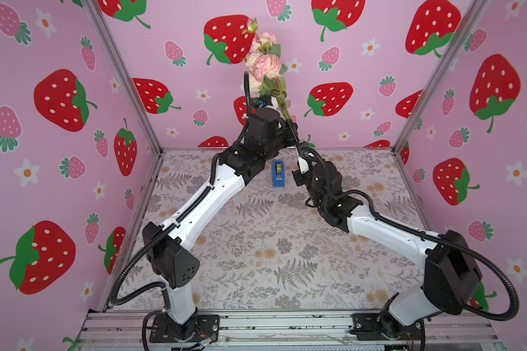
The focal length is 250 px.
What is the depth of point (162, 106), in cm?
107.8
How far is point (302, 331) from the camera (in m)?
0.755
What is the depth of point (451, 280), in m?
0.431
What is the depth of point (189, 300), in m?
0.628
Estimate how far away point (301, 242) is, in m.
0.930
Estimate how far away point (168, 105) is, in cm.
107.9
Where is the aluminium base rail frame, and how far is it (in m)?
(102, 337), 0.738 m
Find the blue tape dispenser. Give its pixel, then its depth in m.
(278, 167), 1.085 m
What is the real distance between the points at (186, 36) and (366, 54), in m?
0.650
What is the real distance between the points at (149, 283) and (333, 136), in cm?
100.4
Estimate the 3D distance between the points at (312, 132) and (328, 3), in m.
0.528
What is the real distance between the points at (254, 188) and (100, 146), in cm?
58.1
